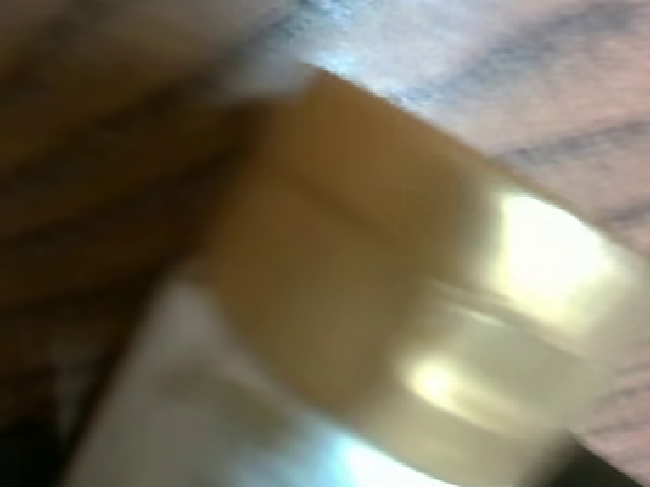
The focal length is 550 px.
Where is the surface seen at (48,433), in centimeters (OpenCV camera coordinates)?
(-4.8, 3.3, 9.0)

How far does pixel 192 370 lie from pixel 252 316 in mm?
11

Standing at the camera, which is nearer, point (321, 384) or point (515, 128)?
point (321, 384)

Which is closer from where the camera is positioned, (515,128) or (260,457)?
(260,457)

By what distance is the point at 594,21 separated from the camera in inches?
3.63

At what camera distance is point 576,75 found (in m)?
0.094

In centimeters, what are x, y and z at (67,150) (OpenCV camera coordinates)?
(-3.9, -1.4, 8.1)

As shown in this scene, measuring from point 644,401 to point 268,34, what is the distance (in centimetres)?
9.8

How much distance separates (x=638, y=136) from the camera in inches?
3.88

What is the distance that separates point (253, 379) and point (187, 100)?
0.140ft

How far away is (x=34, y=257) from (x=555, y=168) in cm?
8.7

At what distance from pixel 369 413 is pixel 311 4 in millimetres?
59

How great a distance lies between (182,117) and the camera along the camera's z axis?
83 mm

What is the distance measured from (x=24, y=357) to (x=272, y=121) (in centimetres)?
5.6

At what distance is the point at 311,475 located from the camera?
2.71 inches

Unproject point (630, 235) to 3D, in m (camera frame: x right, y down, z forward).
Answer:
(0.054, -0.001, 0.103)

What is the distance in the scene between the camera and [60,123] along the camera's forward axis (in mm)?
79

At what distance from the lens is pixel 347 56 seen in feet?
0.280

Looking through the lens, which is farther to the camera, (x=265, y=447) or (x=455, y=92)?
(x=455, y=92)

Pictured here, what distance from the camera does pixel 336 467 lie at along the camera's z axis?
0.069m

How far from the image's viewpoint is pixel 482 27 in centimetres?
8.9
